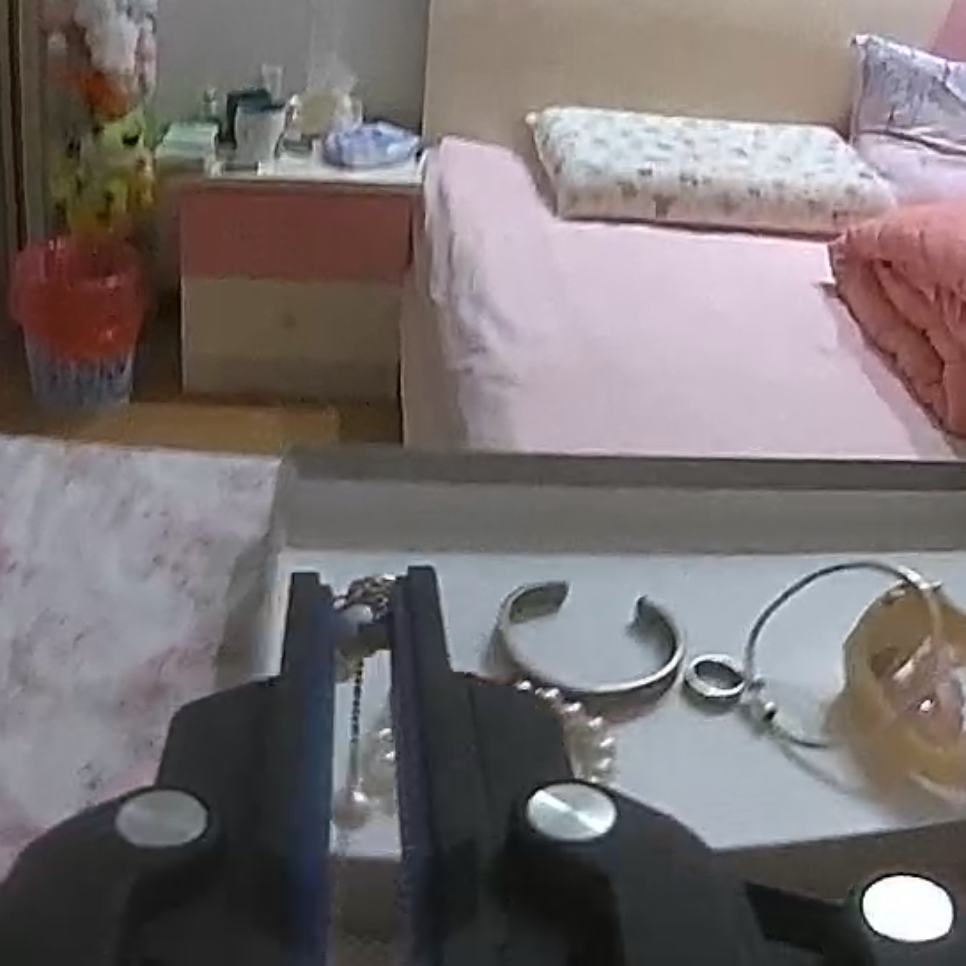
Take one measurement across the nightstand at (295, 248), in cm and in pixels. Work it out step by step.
Real span ≈ 46.0 cm
Endpoints: (290, 398), (299, 159)
Span in the image = √((299 − 290)² + (398 − 159)²) = 239 px
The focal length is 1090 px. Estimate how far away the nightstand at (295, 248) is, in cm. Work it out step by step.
Distance = focal length × real span ÷ span in the image = 1090 × 46.0 ÷ 239 = 209.8 cm
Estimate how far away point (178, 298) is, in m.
2.15
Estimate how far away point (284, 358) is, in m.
2.08
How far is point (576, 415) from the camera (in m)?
1.20
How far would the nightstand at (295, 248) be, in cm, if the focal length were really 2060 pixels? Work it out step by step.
Distance = focal length × real span ÷ span in the image = 2060 × 46.0 ÷ 239 = 396.5 cm
